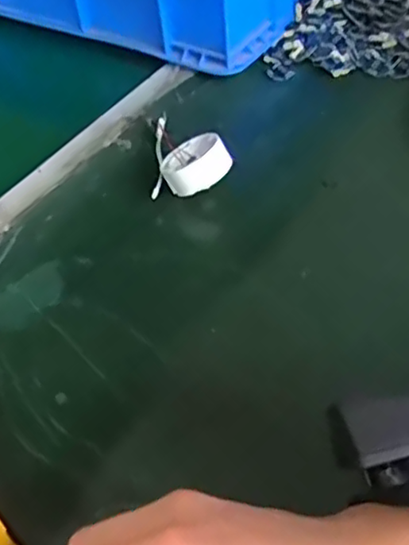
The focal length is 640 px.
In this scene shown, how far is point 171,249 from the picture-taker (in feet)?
1.617

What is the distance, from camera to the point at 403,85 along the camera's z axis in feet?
2.028

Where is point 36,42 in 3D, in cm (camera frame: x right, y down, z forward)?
(-21.8, -29.9, 81.8)

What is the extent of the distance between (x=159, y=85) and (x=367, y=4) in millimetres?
256

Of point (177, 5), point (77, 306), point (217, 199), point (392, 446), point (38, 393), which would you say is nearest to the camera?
point (392, 446)

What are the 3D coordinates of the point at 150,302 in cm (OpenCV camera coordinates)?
(-3.8, 2.1, 45.0)

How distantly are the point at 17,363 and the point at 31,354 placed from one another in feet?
0.034

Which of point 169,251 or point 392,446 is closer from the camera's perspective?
point 392,446

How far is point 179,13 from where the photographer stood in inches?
24.05

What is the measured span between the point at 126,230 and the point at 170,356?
0.434 ft

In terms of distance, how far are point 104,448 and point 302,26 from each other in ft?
1.677

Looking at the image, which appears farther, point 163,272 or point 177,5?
point 177,5

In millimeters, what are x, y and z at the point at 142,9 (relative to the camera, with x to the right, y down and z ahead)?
(-62, -263, 633)

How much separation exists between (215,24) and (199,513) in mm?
478

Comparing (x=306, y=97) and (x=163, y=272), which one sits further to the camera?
(x=306, y=97)

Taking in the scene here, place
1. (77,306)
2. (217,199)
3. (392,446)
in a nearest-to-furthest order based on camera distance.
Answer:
(392,446), (77,306), (217,199)

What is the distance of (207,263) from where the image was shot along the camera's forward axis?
48.1cm

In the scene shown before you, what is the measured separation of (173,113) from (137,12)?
0.130 meters

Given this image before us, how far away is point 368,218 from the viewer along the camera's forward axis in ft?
1.653

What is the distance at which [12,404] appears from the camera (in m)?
0.397

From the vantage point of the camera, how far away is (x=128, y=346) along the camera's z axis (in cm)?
42.3

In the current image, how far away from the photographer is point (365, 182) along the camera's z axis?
0.534m

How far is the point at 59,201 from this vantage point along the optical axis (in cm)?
51.4
